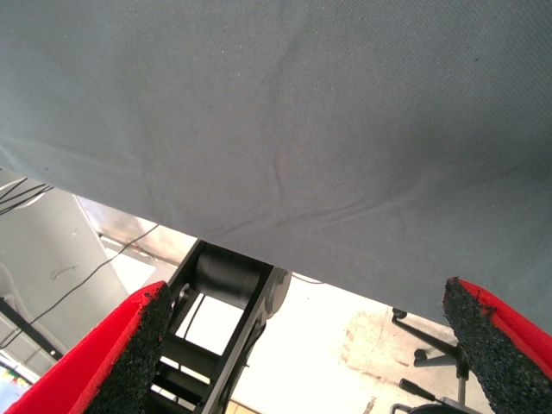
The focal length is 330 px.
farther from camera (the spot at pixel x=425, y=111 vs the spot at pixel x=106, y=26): spot at pixel x=106, y=26
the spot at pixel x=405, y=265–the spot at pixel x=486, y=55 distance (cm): 13
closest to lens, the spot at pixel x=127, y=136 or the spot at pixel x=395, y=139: spot at pixel x=395, y=139
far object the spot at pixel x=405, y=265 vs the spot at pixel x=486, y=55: spot at pixel x=405, y=265
